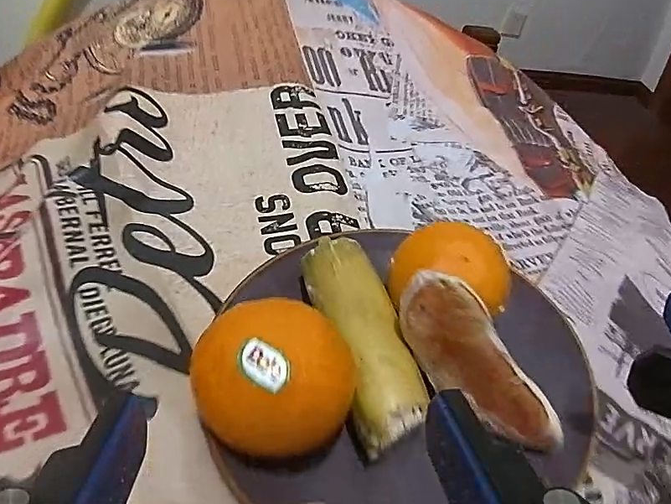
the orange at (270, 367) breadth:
63 millimeters
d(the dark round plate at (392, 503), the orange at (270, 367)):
86 millimeters
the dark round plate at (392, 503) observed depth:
204 millimeters
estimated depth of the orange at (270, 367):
183 millimeters
